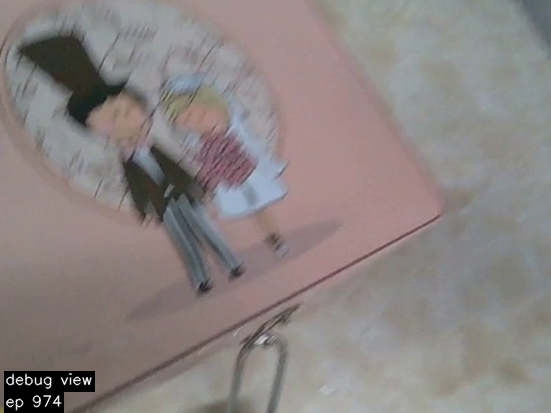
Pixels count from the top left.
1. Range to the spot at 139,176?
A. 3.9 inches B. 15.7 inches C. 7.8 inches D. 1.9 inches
C.
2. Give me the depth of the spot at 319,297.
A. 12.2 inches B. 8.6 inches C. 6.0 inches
A.
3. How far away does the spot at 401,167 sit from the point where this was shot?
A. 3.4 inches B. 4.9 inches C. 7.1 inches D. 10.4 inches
D.
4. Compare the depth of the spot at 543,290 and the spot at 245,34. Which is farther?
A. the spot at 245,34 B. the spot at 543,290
B.
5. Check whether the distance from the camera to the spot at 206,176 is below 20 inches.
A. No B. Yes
B.
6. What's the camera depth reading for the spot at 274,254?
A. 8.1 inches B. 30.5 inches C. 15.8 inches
A.
